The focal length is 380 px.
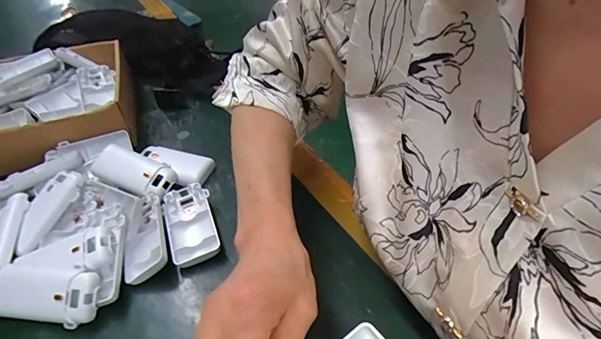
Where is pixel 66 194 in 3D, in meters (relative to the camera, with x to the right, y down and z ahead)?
(-0.239, 0.025, 0.387)

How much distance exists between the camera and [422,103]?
0.722 feet

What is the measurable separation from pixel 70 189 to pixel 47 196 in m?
0.026

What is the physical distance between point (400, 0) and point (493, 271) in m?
0.170

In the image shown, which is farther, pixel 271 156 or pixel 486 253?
pixel 271 156

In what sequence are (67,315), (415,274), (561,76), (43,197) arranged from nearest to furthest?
1. (561,76)
2. (415,274)
3. (67,315)
4. (43,197)

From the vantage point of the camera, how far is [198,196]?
1.344 ft

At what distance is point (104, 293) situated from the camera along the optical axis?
332 millimetres

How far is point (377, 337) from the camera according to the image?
237mm

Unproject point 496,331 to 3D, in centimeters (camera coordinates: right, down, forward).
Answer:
(10.9, 9.0, 21.2)

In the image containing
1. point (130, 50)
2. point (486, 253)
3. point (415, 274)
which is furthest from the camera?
point (130, 50)

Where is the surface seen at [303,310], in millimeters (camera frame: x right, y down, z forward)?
(2, 84, 229)

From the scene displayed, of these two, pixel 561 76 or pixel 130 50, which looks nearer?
pixel 561 76

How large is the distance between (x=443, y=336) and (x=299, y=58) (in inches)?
9.41

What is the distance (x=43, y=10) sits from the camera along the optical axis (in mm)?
994

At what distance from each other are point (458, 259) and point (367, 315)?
0.380ft

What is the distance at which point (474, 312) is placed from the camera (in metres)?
0.222

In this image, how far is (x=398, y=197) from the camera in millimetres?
263

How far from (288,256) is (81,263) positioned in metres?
0.202

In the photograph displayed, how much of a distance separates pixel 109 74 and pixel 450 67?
0.496 m

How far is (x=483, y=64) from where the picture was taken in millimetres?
203

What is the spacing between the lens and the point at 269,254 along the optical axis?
241mm

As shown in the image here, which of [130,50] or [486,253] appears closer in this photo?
[486,253]
